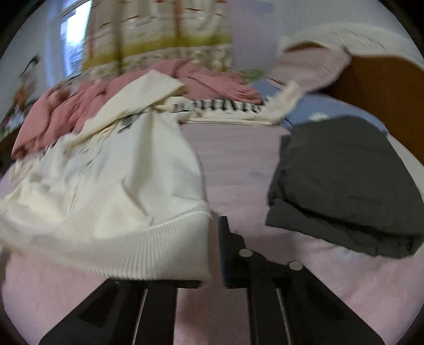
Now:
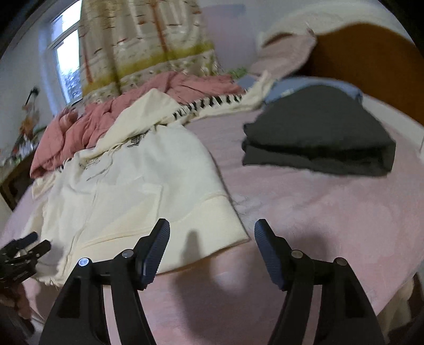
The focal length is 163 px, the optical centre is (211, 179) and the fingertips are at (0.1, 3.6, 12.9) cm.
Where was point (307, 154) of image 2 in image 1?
[346, 225]
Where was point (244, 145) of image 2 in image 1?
[273, 197]
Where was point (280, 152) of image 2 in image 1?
[318, 219]
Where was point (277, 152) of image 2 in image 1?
[314, 217]
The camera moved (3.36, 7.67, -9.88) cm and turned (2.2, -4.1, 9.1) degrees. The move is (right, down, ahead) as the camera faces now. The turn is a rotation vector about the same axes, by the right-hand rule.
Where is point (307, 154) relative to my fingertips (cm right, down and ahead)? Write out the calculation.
Same point in image 1: (346, 225)
Lens distortion: too large to triangulate
Depth ≈ 22.3 cm
Right of the camera ≈ 15.1 cm
Down from the camera ≈ -3.8 cm
Offset = (right, down, depth) − fingertips = (15.1, -3.8, 22.3) − (0.1, 3.6, 12.9) = (15.0, -7.4, 9.4) cm
Between the fingers? no
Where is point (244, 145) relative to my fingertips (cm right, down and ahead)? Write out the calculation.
Same point in image 1: (273, 197)
Lens distortion: small
Corrected for the turn = (273, 197) rotated by (-2.2, 4.1, -9.1) degrees = (290, 193)
Parallax in y = 193 − 145 = 48 px
Pixels from centre = 193 − 179 = 14 px
Depth = (focal length × move down − pixels from centre × move ahead) / parallax = (163 × 7.67 − 14 × (-9.88)) / 48 = (1250.21 − (-138.32)) / 48 = 1388.53 / 48 = 28.9 cm
Right of the camera ≈ 6.1 cm
Down from the camera ≈ -6.1 cm
Offset = (right, down, depth) − fingertips = (6.1, -6.1, 28.9) − (0.1, 3.6, 12.9) = (6.0, -9.7, 16.0) cm
Between the fingers? no
